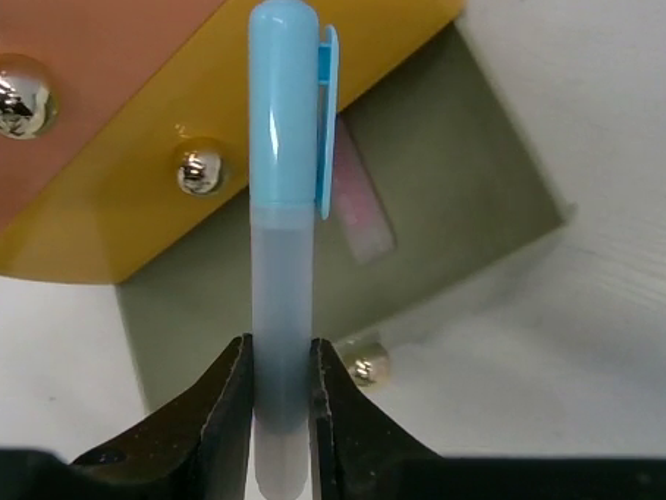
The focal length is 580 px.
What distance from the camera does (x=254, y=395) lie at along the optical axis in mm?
139

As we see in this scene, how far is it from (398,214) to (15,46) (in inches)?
7.48

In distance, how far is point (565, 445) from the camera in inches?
10.54

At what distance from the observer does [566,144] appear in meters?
0.286

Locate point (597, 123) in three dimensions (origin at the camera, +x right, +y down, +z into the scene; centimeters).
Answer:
(12.5, -5.9, 28.0)

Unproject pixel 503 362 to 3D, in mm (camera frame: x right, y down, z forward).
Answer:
(85, 57, 287)

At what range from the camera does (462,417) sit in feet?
0.965

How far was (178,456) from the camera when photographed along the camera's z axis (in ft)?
0.238

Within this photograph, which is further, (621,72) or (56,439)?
(56,439)

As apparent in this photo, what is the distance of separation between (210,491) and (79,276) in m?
0.228

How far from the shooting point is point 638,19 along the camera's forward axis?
0.277 m

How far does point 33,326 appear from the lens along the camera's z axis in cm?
49.8

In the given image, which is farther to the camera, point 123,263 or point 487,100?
point 123,263

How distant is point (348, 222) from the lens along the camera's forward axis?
1.028 feet

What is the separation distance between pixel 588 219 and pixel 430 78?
100 mm

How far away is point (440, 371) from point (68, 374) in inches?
12.78

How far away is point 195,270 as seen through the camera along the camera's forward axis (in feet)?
1.079

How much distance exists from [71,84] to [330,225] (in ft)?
0.554

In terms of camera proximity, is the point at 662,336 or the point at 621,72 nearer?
the point at 662,336

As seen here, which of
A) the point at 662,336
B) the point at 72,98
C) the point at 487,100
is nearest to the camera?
the point at 72,98

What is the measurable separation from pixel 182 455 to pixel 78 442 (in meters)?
0.439

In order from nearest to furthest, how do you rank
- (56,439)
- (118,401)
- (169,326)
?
(169,326)
(118,401)
(56,439)

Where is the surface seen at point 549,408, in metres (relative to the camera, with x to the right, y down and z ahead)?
(0.103, 0.076, 0.274)
